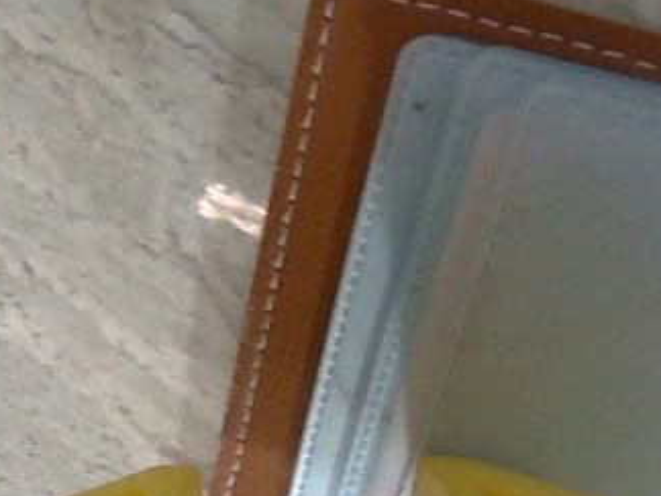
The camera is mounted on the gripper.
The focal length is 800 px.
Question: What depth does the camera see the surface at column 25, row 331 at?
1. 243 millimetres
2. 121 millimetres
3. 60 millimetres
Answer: 2

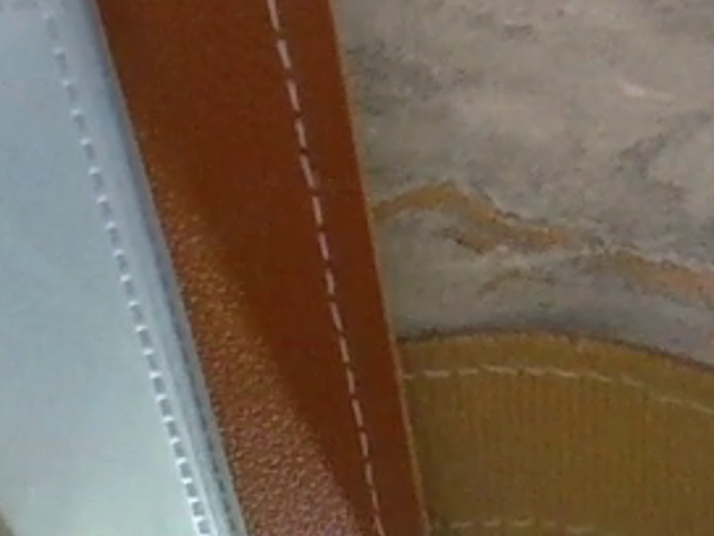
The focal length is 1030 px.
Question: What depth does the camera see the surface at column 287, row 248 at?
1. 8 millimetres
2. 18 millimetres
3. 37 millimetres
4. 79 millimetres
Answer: 4

